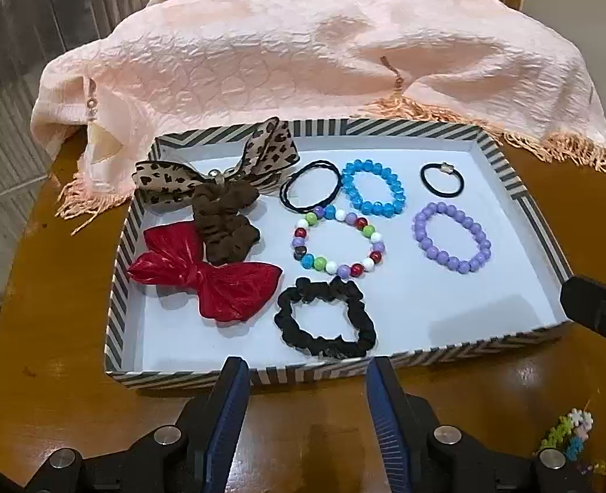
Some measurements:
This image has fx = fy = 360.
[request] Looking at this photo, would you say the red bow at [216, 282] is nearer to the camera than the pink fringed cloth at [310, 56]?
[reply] Yes.
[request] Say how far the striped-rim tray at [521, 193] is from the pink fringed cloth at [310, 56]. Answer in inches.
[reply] 9.9in.
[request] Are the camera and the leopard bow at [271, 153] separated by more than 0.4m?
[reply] No.
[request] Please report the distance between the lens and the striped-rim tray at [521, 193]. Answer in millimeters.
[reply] 279mm.
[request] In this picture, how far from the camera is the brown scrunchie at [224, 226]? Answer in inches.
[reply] 10.5in.
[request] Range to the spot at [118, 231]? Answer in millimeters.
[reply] 297mm.
